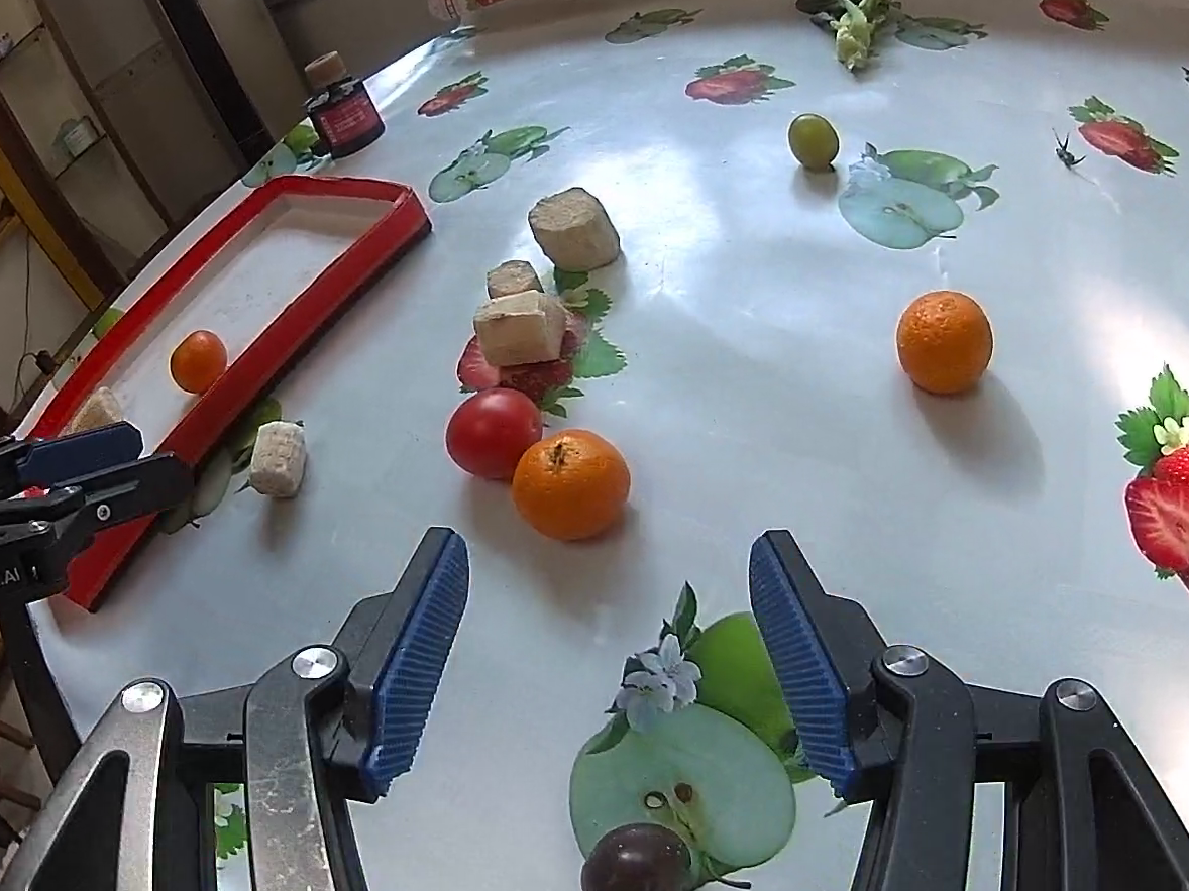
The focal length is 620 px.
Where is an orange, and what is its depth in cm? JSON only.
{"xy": [568, 489], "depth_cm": 17.8}
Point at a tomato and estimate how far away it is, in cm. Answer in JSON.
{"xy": [496, 426], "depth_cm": 20.4}
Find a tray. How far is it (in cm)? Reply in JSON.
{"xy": [248, 281], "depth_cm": 38.4}
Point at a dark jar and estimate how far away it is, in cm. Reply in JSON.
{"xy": [344, 116], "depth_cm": 47.3}
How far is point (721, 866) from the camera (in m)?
0.119
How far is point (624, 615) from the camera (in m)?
0.175
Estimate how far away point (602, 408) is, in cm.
22.9
